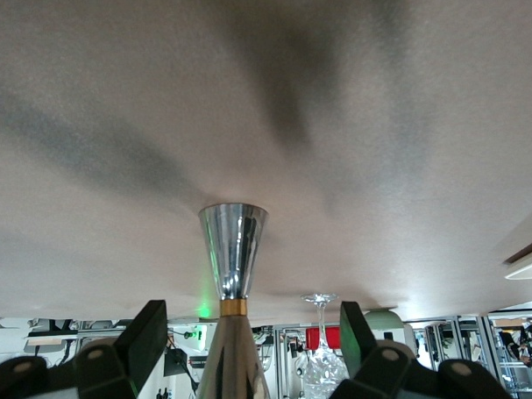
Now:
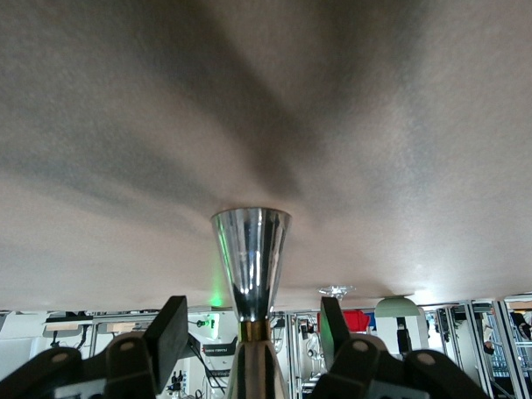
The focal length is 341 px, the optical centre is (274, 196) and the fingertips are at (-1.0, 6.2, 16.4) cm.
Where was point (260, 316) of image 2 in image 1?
[238, 295]
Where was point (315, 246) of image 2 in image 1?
[294, 246]
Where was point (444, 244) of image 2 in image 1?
[423, 247]
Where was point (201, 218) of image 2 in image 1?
[189, 213]
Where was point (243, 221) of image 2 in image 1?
[226, 214]
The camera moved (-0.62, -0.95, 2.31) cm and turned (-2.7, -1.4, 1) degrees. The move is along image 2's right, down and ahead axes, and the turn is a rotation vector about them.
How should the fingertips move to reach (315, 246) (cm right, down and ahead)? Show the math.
In image 1: (294, 246)
Lens distortion: small
Corrected for the turn = (294, 246) rotated by (2.7, 1.4, -1) degrees = (303, 229)
Parallax in y = 229 - 246 = -17 px
Pixels from centre = 229 - 196 = 33 px
Depth = (focal length * move down - pixels from centre * move ahead) / parallax = (341 * (-0.95) - 33 * 2.31) / (-17) = (-323.95 - 76.23) / (-17) = -400.18 / (-17) = 23.5 cm
Right of the camera = (x - centre x) * depth / focal length = (315 - 274) * 23.5 / 341 = 2.8 cm
Down from the camera = (y - centre y) * depth / focal length = (246 - 196) * 23.5 / 341 = 3.4 cm
From the fingertips = (right, down, depth) - fingertips = (2.8, 3.4, 23.5) - (-1.0, 6.2, 16.4) = (3.8, -2.8, 7.1) cm
If I closed now, would that point be between the fingertips? no
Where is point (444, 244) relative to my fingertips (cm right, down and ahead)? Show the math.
In image 1: (423, 247)
Lens distortion: small
Corrected for the turn = (423, 247) rotated by (2.7, 1.4, -1) degrees = (433, 228)
Parallax in y = 228 - 244 = -16 px
Pixels from centre = 228 - 196 = 32 px
Depth = (focal length * move down - pixels from centre * move ahead) / parallax = (341 * (-0.95) - 32 * 2.31) / (-16) = (-323.95 - 73.92) / (-16) = -397.87 / (-16) = 24.9 cm
Right of the camera = (x - centre x) * depth / focal length = (444 - 274) * 24.9 / 341 = 12.4 cm
Down from the camera = (y - centre y) * depth / focal length = (244 - 196) * 24.9 / 341 = 3.5 cm
From the fingertips = (right, down, depth) - fingertips = (12.4, 3.5, 24.9) - (-1.0, 6.2, 16.4) = (13.4, -2.7, 8.5) cm
If I closed now, would that point be between the fingertips? no
